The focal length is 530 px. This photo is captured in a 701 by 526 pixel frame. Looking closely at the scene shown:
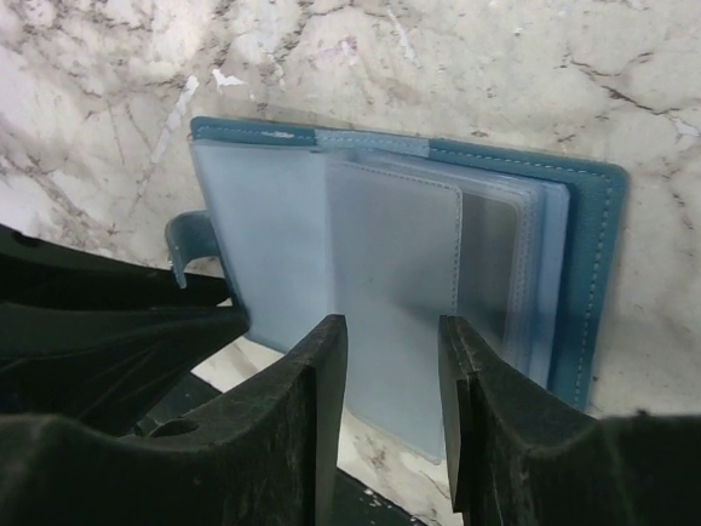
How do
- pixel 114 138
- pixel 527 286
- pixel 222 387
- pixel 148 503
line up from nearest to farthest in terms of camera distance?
pixel 148 503
pixel 527 286
pixel 114 138
pixel 222 387

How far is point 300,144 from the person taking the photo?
181 mm

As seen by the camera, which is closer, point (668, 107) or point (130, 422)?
point (668, 107)

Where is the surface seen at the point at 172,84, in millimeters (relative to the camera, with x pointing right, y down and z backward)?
(-76, -77, -237)

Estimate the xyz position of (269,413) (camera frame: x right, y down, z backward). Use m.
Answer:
(-0.012, 0.023, -0.081)

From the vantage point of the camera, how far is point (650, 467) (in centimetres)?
3.0

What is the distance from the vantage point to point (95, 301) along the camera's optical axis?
0.21 m

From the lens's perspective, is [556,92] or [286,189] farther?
[286,189]

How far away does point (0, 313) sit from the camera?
0.17m

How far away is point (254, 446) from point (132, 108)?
0.782 ft

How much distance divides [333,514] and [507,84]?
23.8 cm

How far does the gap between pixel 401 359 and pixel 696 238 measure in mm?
101

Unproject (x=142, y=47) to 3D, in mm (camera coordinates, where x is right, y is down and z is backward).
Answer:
(-91, -95, -242)

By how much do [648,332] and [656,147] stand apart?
5.0 centimetres

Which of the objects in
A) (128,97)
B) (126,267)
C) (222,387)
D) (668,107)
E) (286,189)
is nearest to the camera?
(668,107)

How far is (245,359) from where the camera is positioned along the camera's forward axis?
0.925ft

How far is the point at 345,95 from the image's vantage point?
17.5 centimetres

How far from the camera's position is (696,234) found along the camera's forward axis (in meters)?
0.12

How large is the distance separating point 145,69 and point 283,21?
94 mm

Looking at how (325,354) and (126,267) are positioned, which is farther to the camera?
(126,267)

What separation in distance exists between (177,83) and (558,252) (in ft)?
0.58

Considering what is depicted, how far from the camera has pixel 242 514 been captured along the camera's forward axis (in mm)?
63

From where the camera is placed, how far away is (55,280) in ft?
0.65
